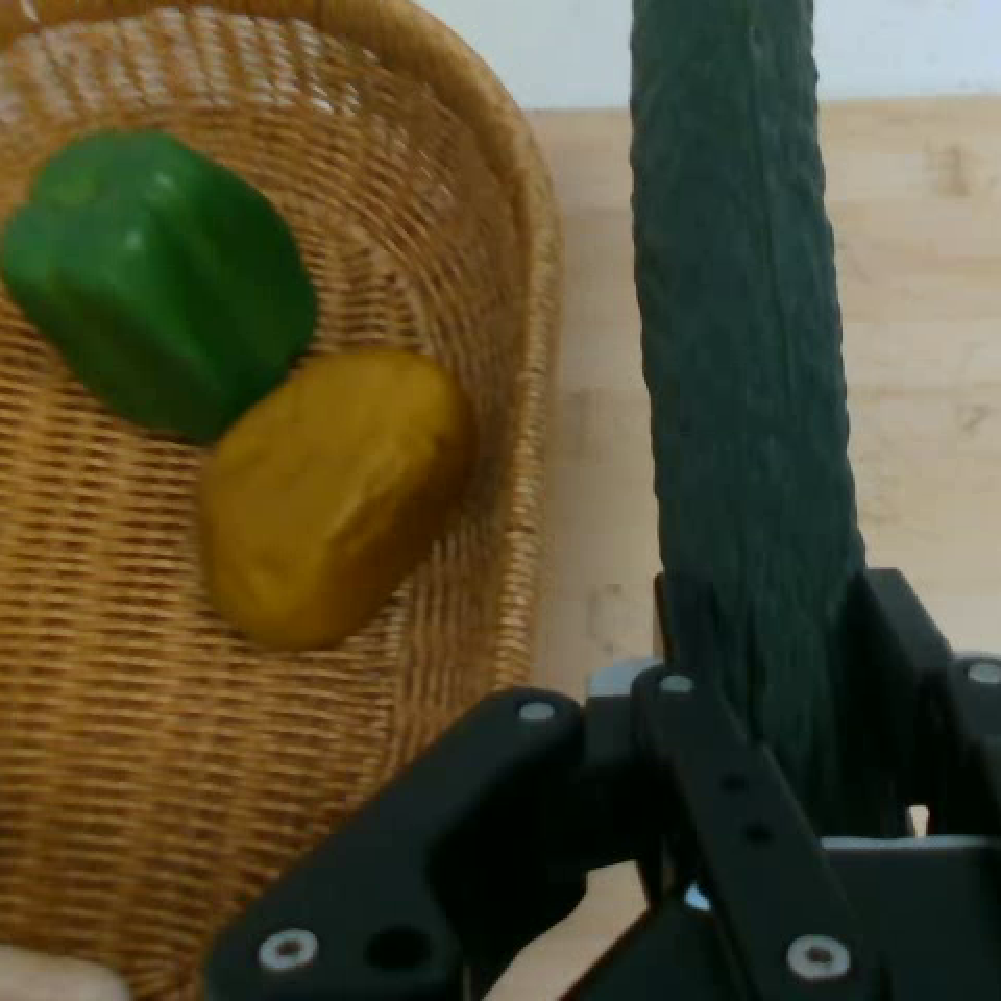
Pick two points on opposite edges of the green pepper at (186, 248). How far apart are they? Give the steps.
True size: about 7.6 cm
Endpoints: (68, 367), (250, 185)
Size in pixels = sqrt((250 - 68)^2 + (367 - 185)^2) = 257 px
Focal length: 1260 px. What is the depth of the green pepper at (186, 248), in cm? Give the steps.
Distance = focal length * true size / size in pixels = 1260 * 7.6 / 257 = 37.3 cm
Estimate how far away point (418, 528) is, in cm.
35.6
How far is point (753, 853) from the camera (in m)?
0.108
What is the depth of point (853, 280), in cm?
42.4
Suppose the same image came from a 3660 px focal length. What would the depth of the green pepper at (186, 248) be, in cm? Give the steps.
Distance = focal length * true size / size in pixels = 3660 * 7.6 / 257 = 108.2 cm
